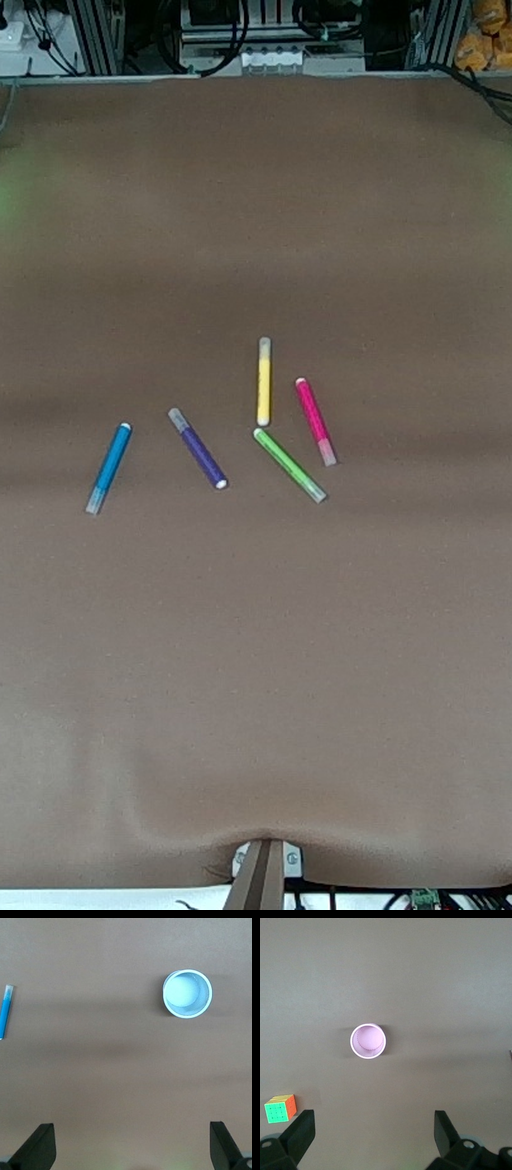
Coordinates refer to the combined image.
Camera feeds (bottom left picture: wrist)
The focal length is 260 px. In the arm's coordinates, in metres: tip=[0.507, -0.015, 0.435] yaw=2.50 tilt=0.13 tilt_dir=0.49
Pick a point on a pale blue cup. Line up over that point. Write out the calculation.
Pale blue cup: at (188, 994)
Spot straight below the gripper: (154, 1012)
Gap right in the picture ≈ 0.074 m
Gap up in the picture ≈ 0.039 m
Picture right, in the arm's axes = (cos(yaw), sin(yaw)) = (cos(2.50), sin(2.50)) = (-0.801, 0.598)
Picture up, in the arm's axes = (-sin(yaw), cos(yaw)) = (-0.598, -0.801)
Move = gap right * picture right + gap up * picture up = 0.074 * (-0.801, 0.598) + 0.039 * (-0.598, -0.801) = (-0.083, 0.013) m
New position = tip + move = (0.507, -0.015) + (-0.083, 0.013) = (0.424, -0.002) m
Length of the move = sqrt((-0.083)^2 + 0.013^2) = 0.084 m
Lined up before the move (within 0.02 m)? 0.084 >= 0.02, so no
